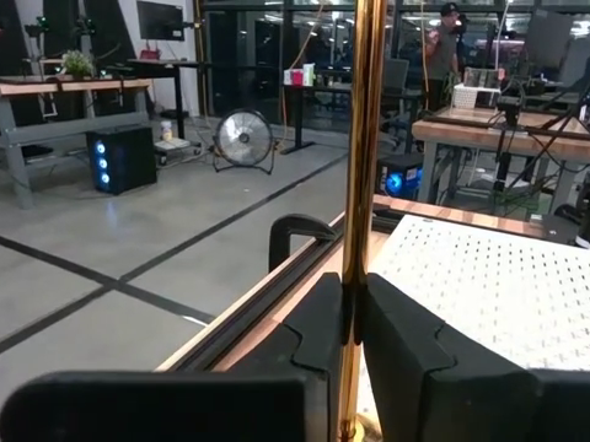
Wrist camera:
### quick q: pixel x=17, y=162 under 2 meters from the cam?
No.

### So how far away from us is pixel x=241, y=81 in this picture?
5.10 meters.

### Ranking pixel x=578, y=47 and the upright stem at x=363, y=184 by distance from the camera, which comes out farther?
Pixel x=578, y=47.

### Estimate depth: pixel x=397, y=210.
0.74 meters.

